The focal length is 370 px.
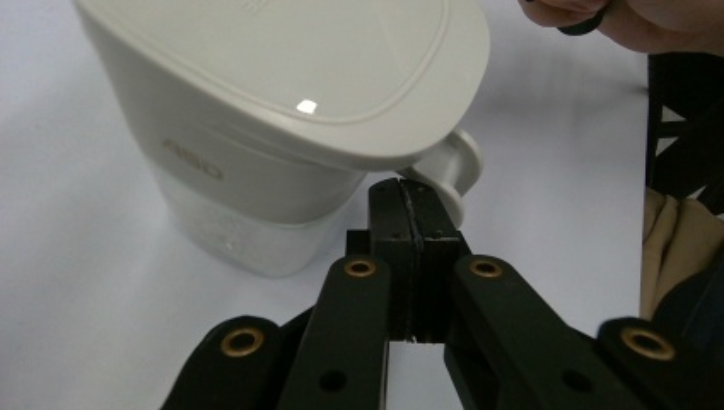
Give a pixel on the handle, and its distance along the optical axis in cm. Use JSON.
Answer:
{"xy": [448, 166], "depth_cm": 11.6}

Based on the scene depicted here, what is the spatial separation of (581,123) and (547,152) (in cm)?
4.9

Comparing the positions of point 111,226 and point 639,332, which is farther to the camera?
point 111,226

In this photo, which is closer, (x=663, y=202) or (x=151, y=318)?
(x=151, y=318)

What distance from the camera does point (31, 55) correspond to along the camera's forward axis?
178mm

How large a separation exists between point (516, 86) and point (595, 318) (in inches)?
6.35

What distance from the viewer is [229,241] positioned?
0.155 metres

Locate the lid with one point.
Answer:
(282, 70)

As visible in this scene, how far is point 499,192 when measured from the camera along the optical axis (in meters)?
0.222

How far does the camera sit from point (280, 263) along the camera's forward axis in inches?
6.43

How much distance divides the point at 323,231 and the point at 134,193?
0.282ft

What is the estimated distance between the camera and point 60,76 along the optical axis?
17.7 centimetres

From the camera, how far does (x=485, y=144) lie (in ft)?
0.770

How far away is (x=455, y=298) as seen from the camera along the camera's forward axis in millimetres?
76

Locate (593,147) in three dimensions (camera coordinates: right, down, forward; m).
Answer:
(0.165, -0.041, 0.262)

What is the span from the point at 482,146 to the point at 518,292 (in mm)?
179

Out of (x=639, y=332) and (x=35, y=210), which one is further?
(x=35, y=210)

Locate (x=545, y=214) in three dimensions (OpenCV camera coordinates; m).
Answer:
(0.112, 0.006, 0.226)

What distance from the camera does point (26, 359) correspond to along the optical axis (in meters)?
0.131
